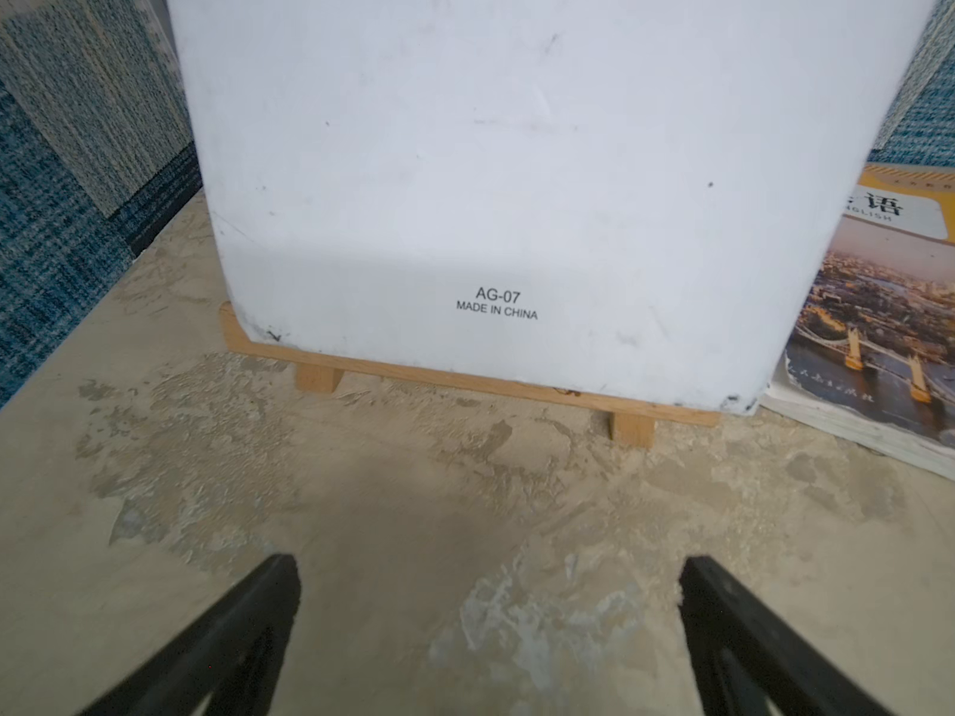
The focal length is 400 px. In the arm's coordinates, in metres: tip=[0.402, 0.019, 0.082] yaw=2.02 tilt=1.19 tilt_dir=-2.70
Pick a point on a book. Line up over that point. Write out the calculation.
Book: at (932, 364)
Going straight down, the gripper lands at: (487, 625)
Gap right in the picture ≈ 0.222 m
Gap up in the picture ≈ 0.102 m
Picture right, in the arm's axes = (cos(yaw), sin(yaw)) = (cos(2.02), sin(2.02)) = (-0.434, 0.901)
Picture up, in the arm's axes = (-sin(yaw), cos(yaw)) = (-0.901, -0.434)
Move = gap right × picture right + gap up × picture up = 0.222 × (-0.434, 0.901) + 0.102 × (-0.901, -0.434) = (-0.188, 0.156) m
Target = tip + move = (0.402, 0.019) + (-0.188, 0.156) = (0.214, 0.175) m
Distance to move = √((-0.188)² + 0.156²) = 0.244 m
Already lined up (within 0.02 m)? 0.244 ≥ 0.02, so no
